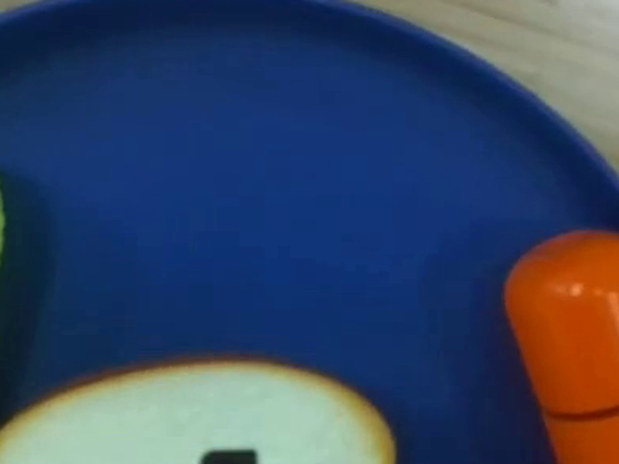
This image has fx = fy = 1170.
<question>Along the viewing direction, how far away is the point at (415, 348)? I need it in centimeters. A rough figure will do.</question>
<answer>28 centimetres.</answer>
<question>What's the camera's distance to the blue plate at (240, 157)? I need it in centimeters. A rough figure will do.</question>
<answer>27 centimetres.</answer>
<question>So how far away from us is the point at (568, 290) in this picture? I need it in centimeters. A rough figure will do.</question>
<answer>25 centimetres.</answer>
<question>How far apart are the blue plate at (240, 157) and the point at (134, 214) in real space, point to point? I need it in centimeters. A rough figure will do.</question>
<answer>3 centimetres.</answer>
